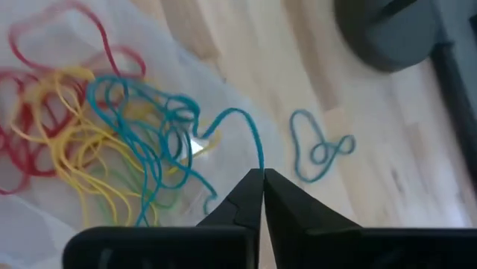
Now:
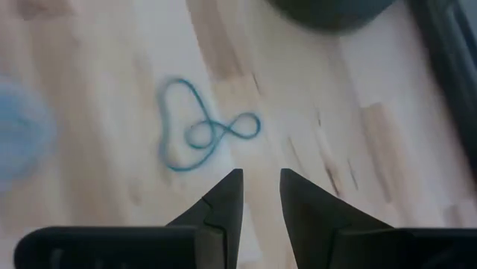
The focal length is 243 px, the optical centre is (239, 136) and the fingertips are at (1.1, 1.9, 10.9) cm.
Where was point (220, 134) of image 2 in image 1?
[332, 152]
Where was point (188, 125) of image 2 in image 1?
[312, 147]
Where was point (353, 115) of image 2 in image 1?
[402, 132]
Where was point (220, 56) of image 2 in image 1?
[324, 91]
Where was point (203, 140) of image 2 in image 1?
[321, 157]
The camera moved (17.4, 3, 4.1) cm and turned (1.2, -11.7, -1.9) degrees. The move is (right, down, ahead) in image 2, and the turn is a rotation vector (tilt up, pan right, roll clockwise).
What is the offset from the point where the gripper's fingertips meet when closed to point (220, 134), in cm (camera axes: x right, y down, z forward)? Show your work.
Match in image 1: (332, 152)
Lens distortion: small
Without the rotation = (332, 152) rotated by (-1.2, 11.7, 1.9) degrees = (394, 163)
Shift in x = 394 - 220 = 174 px
Pixels from centre = 394 - 239 = 155 px
Depth = (focal length * move right - pixels from centre * move ahead) / shift = (243 * 17.4 - 155 * 4.1) / 174 = (4228.2 - 635.5) / 174 = 3592.7 / 174 = 20.6 cm
Right of the camera = (x - centre x) * depth / focal length = (220 - 239) * 20.6 / 243 = -1.6 cm
Down from the camera = (y - centre y) * depth / focal length = (134 - 136) * 20.6 / 243 = -0.2 cm
From the fingertips = (right, down, depth) - fingertips = (-1.6, -0.2, 20.6) - (1.1, 1.9, 10.9) = (-2.7, -2.1, 9.7) cm
Would the fingertips close on that exact spot? no
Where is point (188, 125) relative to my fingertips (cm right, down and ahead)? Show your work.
Match in image 1: (312, 147)
Lens distortion: small
Without the rotation = (312, 147) rotated by (-1.2, 11.7, 1.9) degrees = (370, 157)
Shift in x = 370 - 188 = 182 px
Pixels from centre = 370 - 239 = 131 px
Depth = (focal length * move right - pixels from centre * move ahead) / shift = (243 * 17.4 - 131 * 4.1) / 182 = (4228.2 - 537.1) / 182 = 3691.1 / 182 = 20.3 cm
Right of the camera = (x - centre x) * depth / focal length = (188 - 239) * 20.3 / 243 = -4.3 cm
Down from the camera = (y - centre y) * depth / focal length = (125 - 136) * 20.3 / 243 = -0.9 cm
From the fingertips = (right, down, depth) - fingertips = (-4.3, -0.9, 20.3) - (1.1, 1.9, 10.9) = (-5.4, -2.8, 9.4) cm
Would the fingertips close on that exact spot? no
